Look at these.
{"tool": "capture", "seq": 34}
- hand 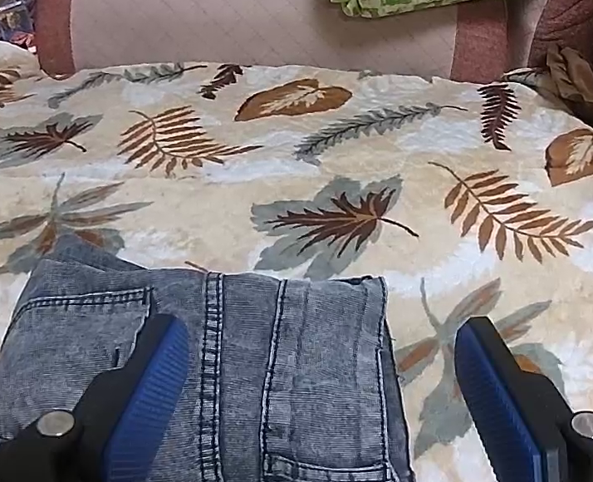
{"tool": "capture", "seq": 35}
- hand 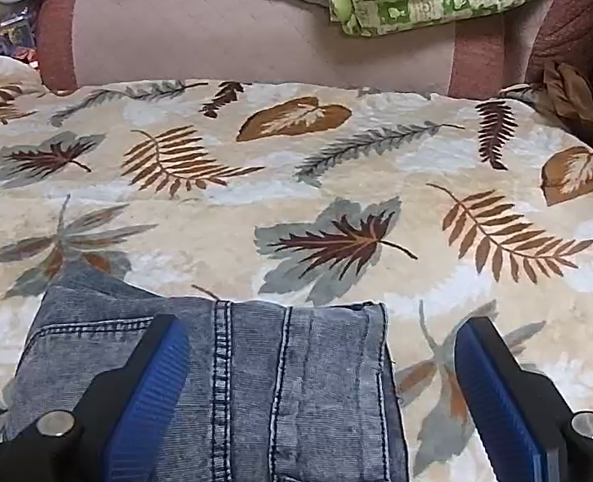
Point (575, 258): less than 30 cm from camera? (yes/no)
no

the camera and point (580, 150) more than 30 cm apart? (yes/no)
yes

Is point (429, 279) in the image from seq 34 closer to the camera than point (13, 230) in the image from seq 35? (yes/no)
yes

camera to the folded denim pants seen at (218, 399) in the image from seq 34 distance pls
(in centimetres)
26.6 cm

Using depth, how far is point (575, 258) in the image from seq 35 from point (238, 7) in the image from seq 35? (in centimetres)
59.7 cm

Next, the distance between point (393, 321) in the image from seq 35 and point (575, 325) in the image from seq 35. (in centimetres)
16.6 cm

